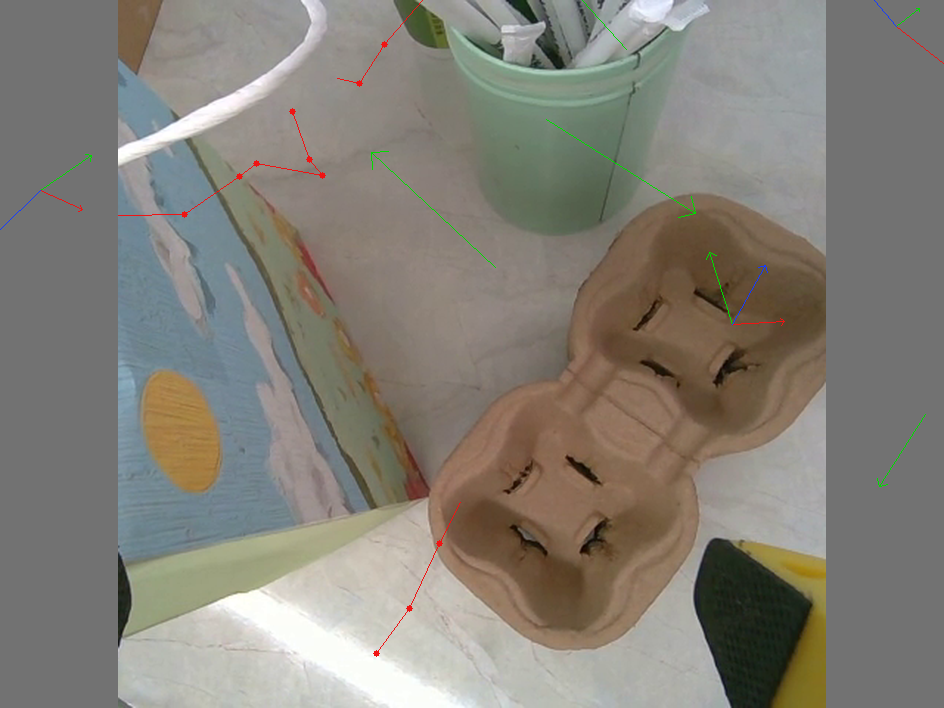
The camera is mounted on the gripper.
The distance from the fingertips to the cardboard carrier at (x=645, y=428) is 0.191m.
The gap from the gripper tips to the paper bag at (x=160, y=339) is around 0.088m.
